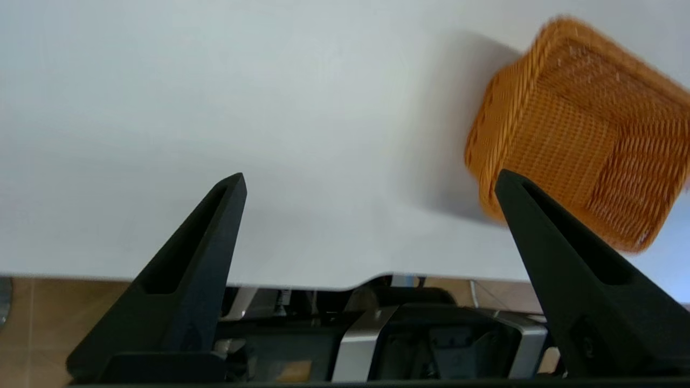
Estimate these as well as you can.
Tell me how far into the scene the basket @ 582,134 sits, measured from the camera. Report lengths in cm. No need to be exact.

About 46 cm.

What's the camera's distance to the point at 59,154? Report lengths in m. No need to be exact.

0.29 m or so.

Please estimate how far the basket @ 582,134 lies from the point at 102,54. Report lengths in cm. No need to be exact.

Close to 54 cm.

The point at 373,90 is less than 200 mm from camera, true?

no

